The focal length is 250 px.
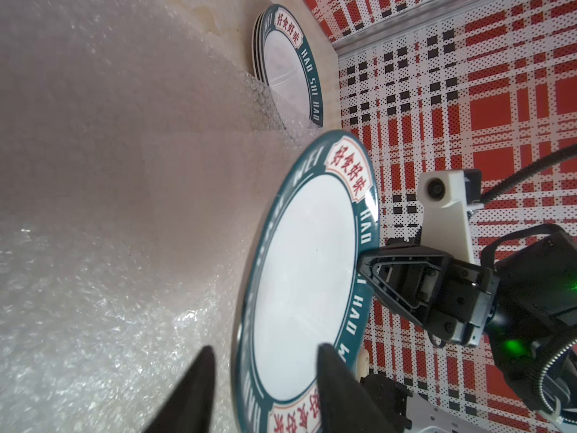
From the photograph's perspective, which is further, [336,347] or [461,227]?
[461,227]

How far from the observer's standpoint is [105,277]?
0.17m

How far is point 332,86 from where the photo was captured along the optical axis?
703mm

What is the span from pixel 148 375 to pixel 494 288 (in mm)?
295

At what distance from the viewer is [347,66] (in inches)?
31.08

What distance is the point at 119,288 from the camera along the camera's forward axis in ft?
0.59

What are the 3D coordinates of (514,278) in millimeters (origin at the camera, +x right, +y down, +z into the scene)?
(216, 56, 267)

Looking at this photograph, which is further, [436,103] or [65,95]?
[436,103]

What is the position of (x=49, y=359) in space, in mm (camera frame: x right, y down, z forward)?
(-148, 83, 141)

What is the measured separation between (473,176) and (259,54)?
286 millimetres

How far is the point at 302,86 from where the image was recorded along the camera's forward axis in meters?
0.47

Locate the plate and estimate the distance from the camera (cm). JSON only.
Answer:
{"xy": [303, 285], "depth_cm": 18.3}

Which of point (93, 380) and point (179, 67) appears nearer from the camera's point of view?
point (93, 380)

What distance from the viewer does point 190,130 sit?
0.25 m

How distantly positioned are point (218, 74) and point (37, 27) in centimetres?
17.3

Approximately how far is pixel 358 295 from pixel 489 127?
633 millimetres

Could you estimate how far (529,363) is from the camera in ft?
0.86

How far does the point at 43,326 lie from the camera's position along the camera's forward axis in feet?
0.46
